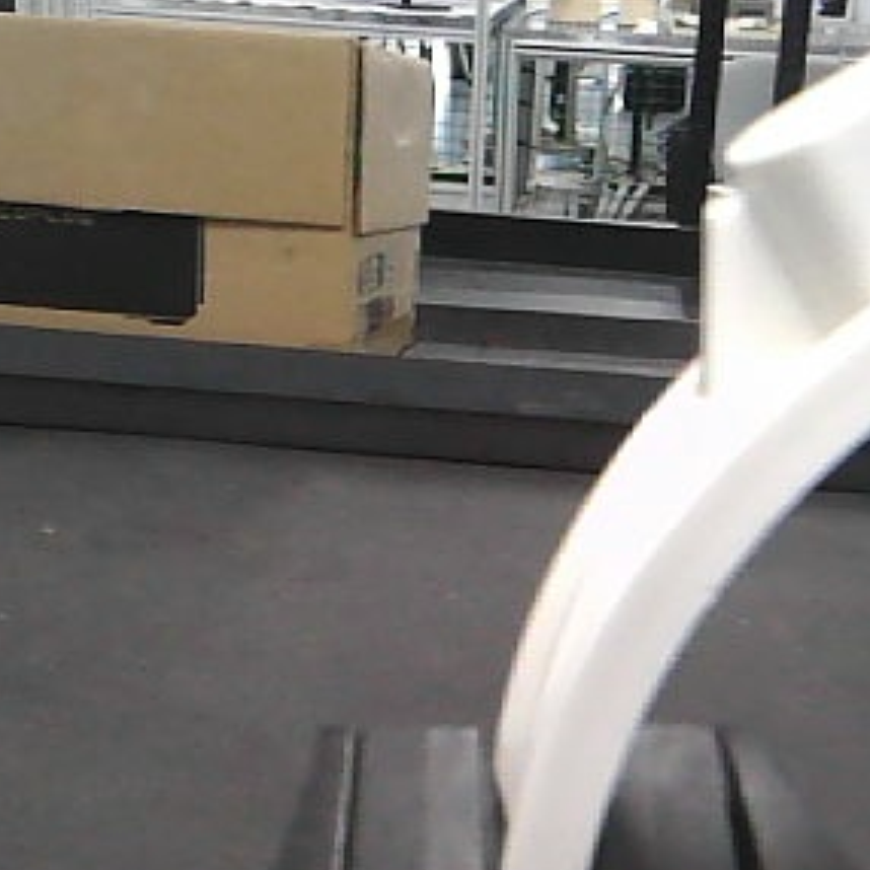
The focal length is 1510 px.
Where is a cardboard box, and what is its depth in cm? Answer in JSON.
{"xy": [71, 138], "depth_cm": 103.4}
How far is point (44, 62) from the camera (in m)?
1.02
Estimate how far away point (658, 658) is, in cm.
8.9
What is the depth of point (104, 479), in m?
1.00
